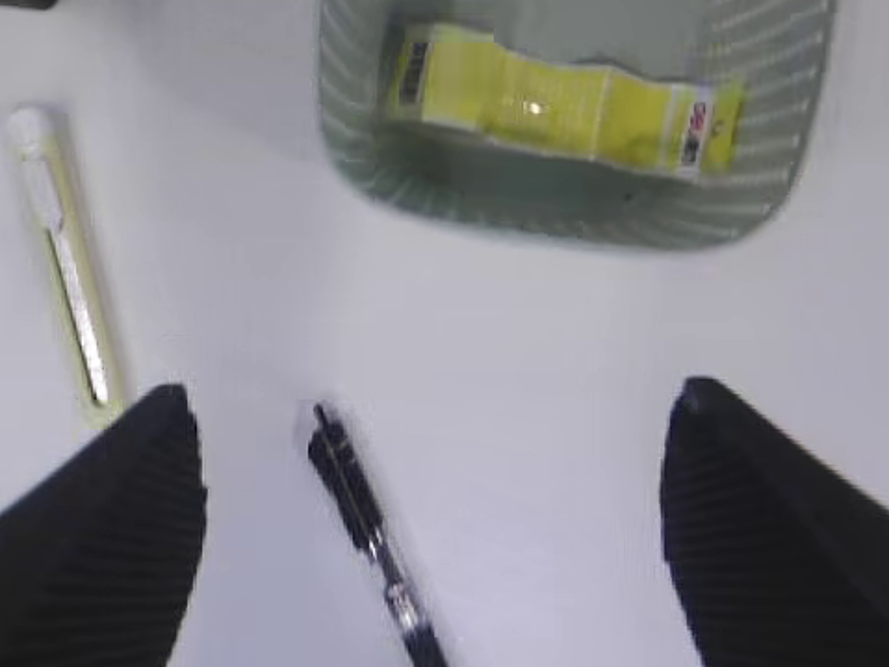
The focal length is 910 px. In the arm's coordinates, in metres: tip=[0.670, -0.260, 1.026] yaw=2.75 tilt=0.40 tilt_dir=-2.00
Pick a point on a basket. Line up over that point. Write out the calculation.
Basket: at (769, 28)
Spot straight below the gripper: (410, 266)
Gap right in the picture ≈ 0.143 m
Gap up in the picture ≈ 0.093 m
Picture right, in the arm's axes = (cos(yaw), sin(yaw)) = (cos(2.75), sin(2.75)) = (-0.924, 0.382)
Picture up, in the arm's axes = (-sin(yaw), cos(yaw)) = (-0.382, -0.924)
Move = gap right × picture right + gap up × picture up = 0.143 × (-0.924, 0.382) + 0.093 × (-0.382, -0.924) = (-0.168, -0.031) m
New position = tip + move = (0.670, -0.260) + (-0.168, -0.031) = (0.502, -0.291) m
Distance to move = √((-0.168)² + (-0.031)²) = 0.171 m
Lined up to begin with (within 0.02 m)? 0.171 ≥ 0.02, so no
